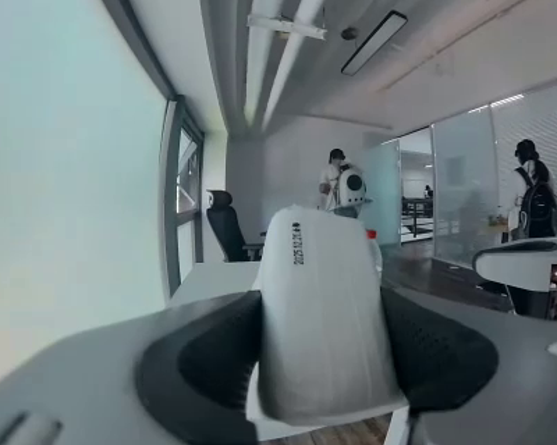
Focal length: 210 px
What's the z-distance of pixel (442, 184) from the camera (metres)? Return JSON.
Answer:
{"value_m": 2.673}
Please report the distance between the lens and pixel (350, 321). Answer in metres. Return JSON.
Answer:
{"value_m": 0.076}
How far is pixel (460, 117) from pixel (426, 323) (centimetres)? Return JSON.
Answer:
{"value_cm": 366.9}
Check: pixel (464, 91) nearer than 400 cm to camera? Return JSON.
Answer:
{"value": true}
